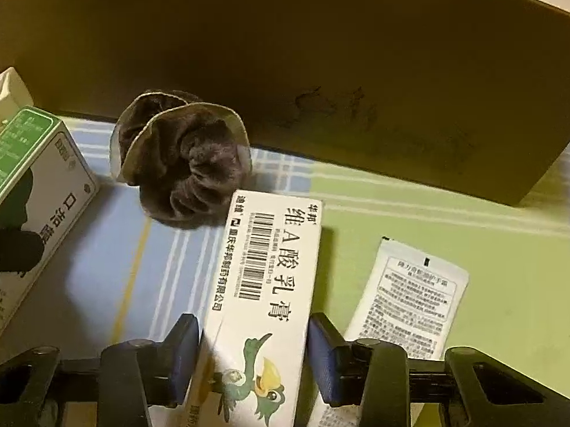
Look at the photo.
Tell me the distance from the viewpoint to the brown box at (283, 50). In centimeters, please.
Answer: 16 centimeters.
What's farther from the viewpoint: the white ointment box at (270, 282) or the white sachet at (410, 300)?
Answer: The white sachet.
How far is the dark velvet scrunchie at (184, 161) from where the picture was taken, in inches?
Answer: 7 inches.
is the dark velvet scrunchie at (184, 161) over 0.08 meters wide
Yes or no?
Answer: No.
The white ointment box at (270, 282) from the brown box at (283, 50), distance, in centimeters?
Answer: 9 centimeters.
